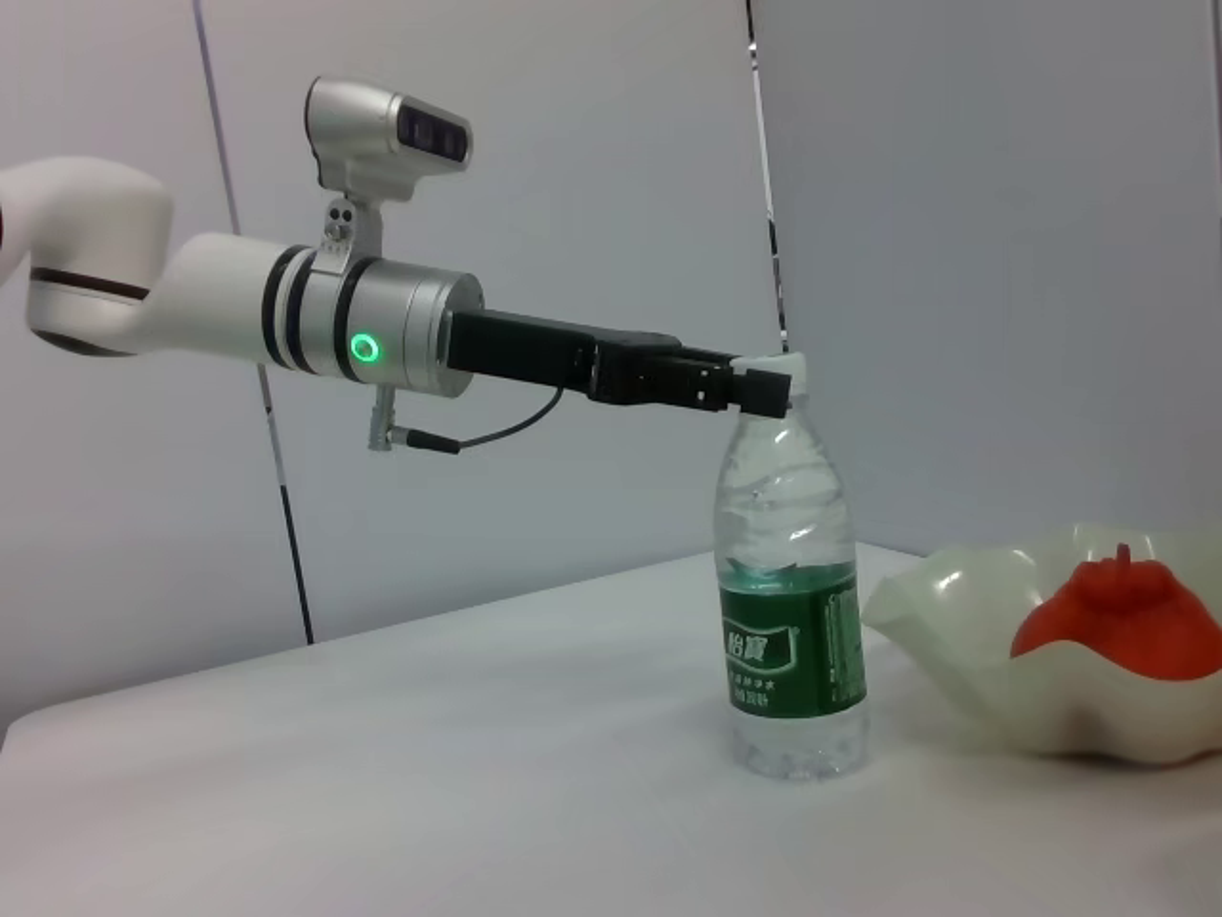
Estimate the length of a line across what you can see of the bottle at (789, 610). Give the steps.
Actual size ≈ 17.6 cm
Edge pixels: (770, 357), (802, 778)
Size in pixels = √((802 - 770)² + (778 - 357)²) = 422 px
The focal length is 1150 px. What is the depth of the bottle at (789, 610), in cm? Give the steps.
Depth = focal length · actual size / size in pixels = 1150 · 17.6 / 422 = 48.0 cm
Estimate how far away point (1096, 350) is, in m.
0.654
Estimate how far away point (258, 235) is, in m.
0.808
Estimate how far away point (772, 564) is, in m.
0.471
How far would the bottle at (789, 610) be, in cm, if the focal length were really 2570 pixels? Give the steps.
Depth = focal length · actual size / size in pixels = 2570 · 17.6 / 422 = 107.2 cm
